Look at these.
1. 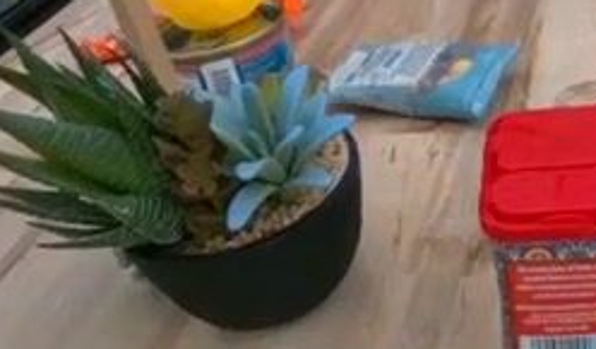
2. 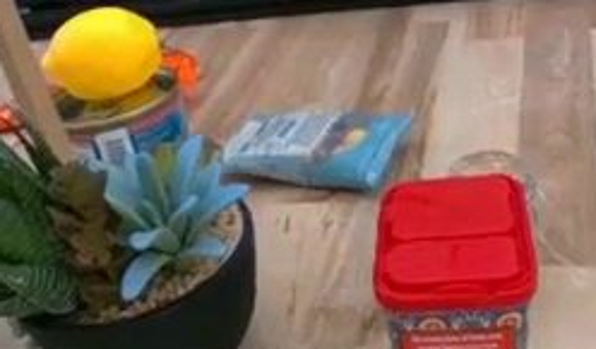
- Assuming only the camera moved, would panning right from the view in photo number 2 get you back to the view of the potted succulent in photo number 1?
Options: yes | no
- no
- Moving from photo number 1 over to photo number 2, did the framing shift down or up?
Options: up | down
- up
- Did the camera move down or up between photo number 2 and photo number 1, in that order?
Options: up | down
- down
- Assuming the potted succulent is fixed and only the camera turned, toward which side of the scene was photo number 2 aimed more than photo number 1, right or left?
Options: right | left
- right
